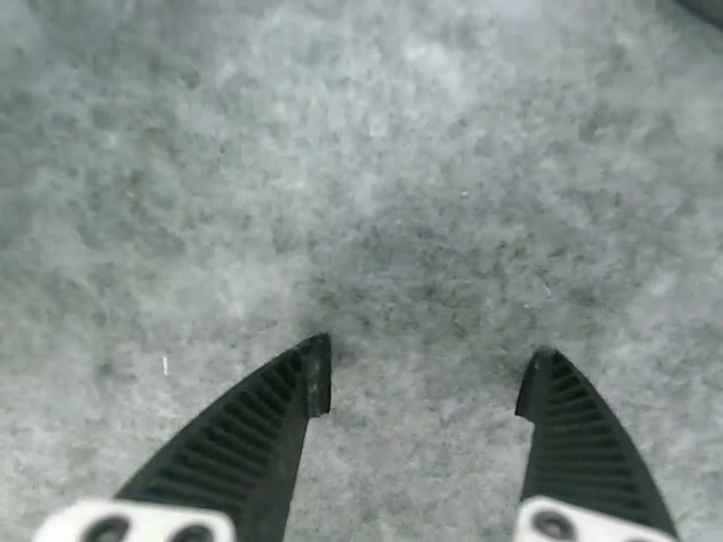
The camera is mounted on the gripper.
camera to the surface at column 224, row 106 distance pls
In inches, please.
It's roughly 3.9in from the lens.
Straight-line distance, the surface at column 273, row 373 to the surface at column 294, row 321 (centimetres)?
Around 1.6cm, point to point.
